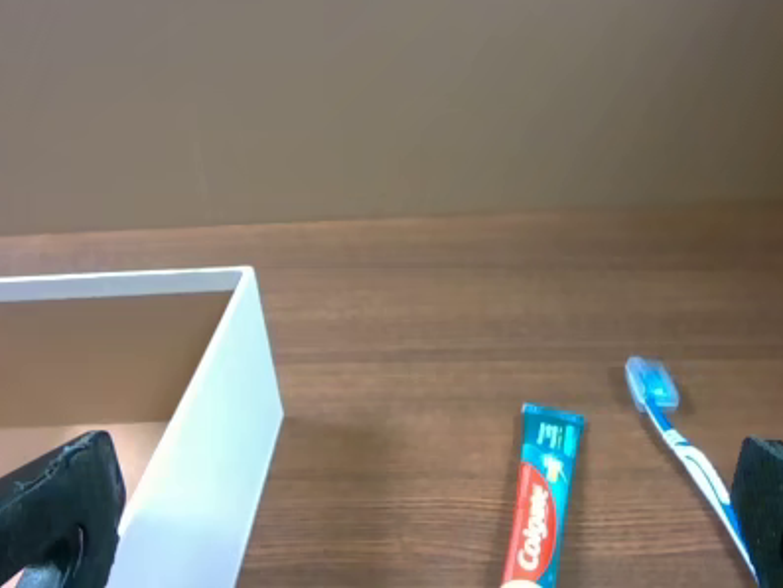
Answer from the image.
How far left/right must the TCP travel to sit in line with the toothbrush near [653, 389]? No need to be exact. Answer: Right 12 cm
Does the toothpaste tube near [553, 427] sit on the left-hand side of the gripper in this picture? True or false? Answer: False
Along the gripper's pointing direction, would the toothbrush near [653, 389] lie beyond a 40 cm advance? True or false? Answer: False
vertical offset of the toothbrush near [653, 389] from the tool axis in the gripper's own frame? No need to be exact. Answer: Down 17 cm
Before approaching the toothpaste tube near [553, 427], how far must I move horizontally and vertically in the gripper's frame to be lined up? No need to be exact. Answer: Right 6 cm / down 17 cm
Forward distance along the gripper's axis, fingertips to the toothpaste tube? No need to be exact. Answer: 20 cm
